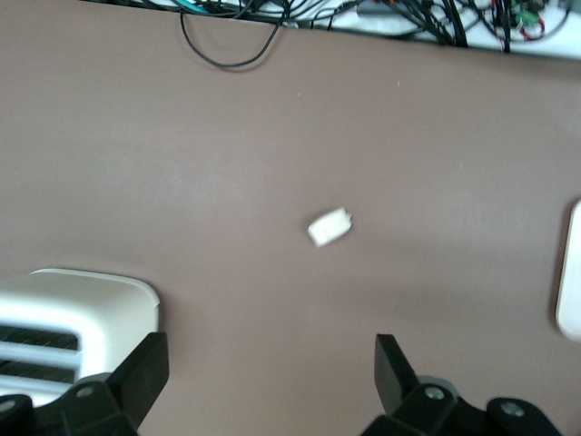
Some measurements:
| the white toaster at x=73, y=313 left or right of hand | Left. |
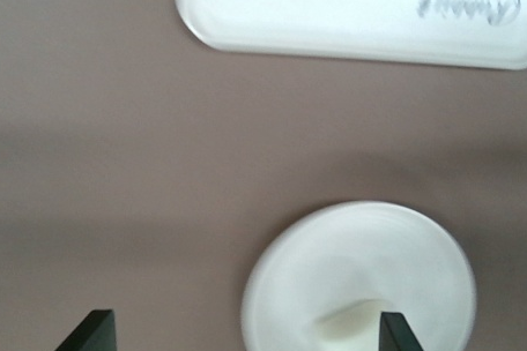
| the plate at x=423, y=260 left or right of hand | Right. |
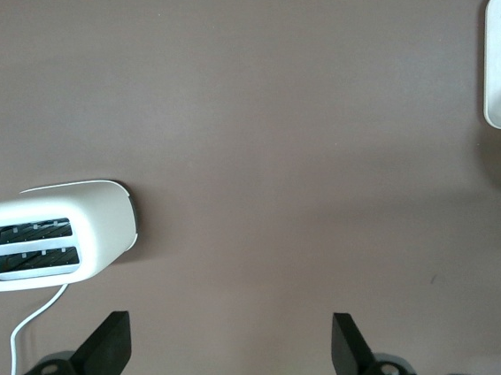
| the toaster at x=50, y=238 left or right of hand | Left. |
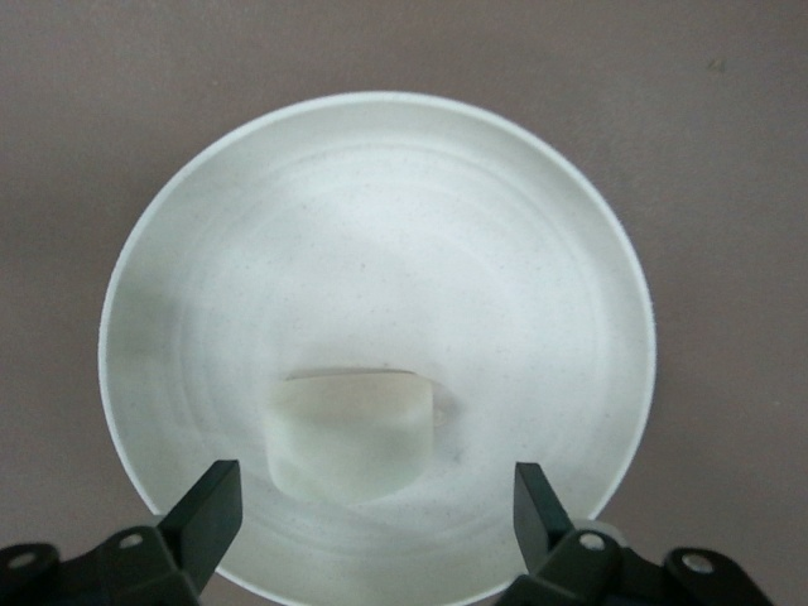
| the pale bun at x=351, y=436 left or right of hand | Left. |
